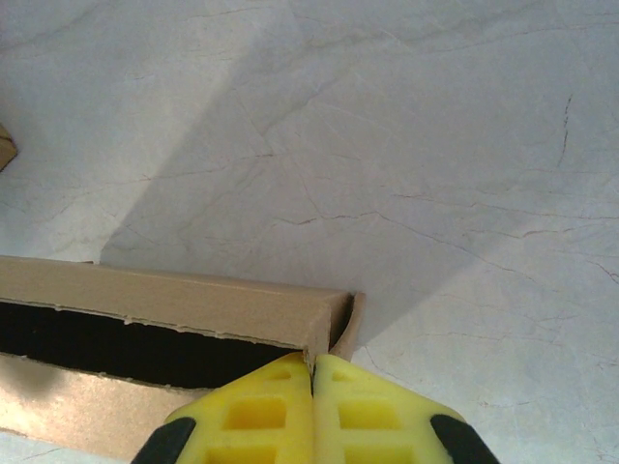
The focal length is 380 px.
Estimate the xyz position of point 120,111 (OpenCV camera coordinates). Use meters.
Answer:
(-0.144, -0.095, 0.294)

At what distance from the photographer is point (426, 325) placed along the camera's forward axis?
0.238 metres

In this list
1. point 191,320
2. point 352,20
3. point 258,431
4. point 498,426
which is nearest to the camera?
point 258,431

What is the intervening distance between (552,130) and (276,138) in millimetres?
176

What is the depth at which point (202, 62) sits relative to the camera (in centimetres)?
28.2

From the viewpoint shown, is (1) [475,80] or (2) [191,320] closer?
(2) [191,320]

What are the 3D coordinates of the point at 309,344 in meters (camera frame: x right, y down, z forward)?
(0.001, 0.025, 0.085)

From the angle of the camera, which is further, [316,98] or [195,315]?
[316,98]

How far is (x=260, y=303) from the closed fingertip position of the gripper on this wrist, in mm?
23

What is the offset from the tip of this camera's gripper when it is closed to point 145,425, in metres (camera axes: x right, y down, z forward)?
(-0.050, 0.023, 0.021)

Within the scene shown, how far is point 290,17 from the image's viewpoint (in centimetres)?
27.0

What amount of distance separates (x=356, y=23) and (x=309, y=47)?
3.5 centimetres

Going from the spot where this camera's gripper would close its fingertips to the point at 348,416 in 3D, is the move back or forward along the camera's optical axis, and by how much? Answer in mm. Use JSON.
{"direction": "back", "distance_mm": 21}

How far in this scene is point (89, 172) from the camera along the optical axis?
0.295 meters

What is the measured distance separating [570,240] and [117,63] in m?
0.344

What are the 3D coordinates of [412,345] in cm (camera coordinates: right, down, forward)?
(6.8, 7.1, 23.9)

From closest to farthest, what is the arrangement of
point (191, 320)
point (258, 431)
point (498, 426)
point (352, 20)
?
point (258, 431) → point (191, 320) → point (498, 426) → point (352, 20)

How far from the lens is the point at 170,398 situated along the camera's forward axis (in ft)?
0.351

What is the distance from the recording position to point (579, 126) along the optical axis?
22.8cm

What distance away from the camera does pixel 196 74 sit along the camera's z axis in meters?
0.282

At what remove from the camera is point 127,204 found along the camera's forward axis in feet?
0.940

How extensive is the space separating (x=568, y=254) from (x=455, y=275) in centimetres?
6.6

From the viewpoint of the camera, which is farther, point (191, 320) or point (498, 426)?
point (498, 426)

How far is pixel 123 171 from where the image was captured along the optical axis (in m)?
0.289

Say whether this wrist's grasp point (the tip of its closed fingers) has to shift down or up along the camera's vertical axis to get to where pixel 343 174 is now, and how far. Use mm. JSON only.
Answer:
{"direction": "up", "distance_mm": 75}

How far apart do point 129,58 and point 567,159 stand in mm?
318

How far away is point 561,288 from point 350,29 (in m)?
0.215
